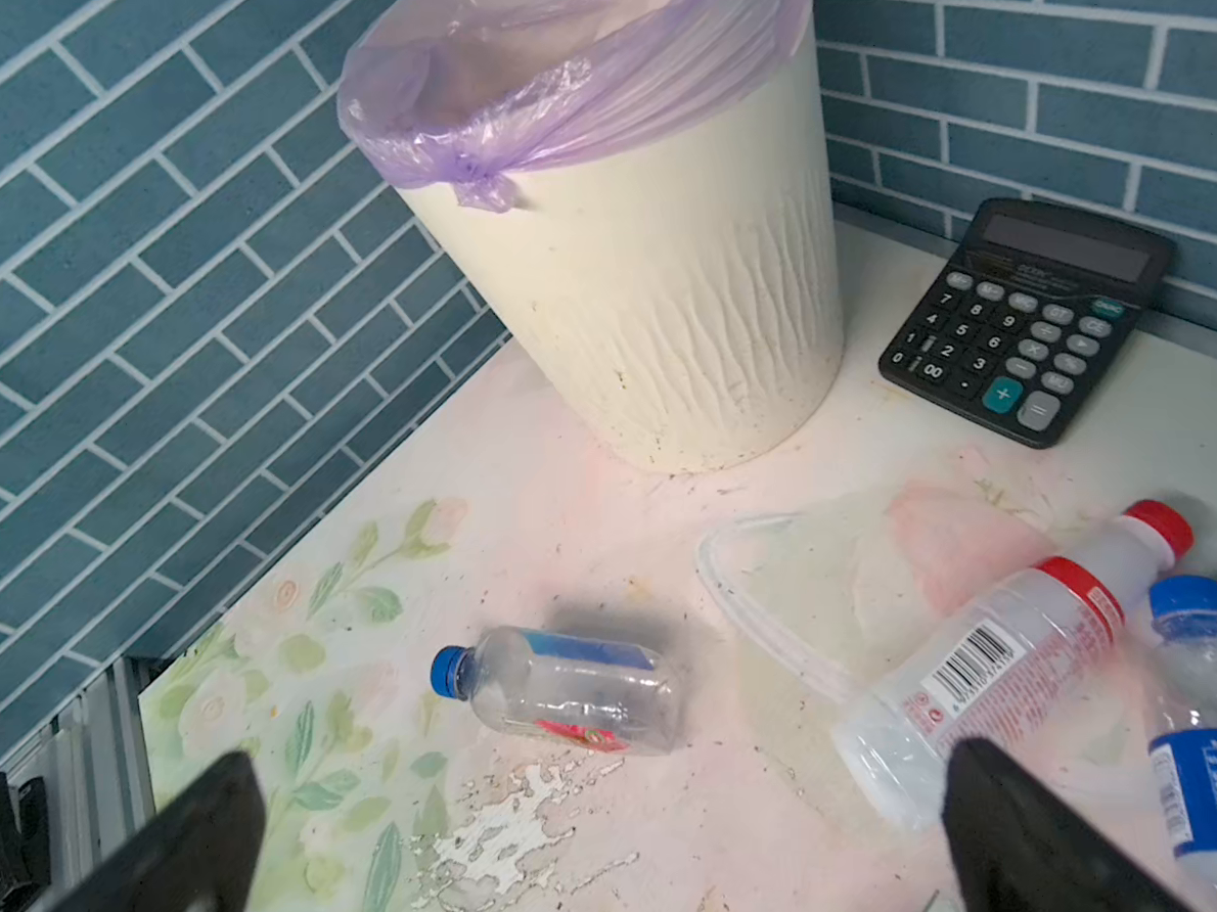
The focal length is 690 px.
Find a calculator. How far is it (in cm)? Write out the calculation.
Position in the image: (1010, 337)
Opposite edges: (960, 414), (1091, 213)
Size in pixels = √((1091 - 960)² + (414 - 213)²) = 240 px
Actual size ≈ 15.2 cm
Distance = focal length × actual size / size in pixels = 690 × 15.2 / 240 = 43.7 cm
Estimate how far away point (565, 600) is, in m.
0.498
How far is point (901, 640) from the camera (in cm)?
39.6
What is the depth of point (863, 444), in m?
0.476
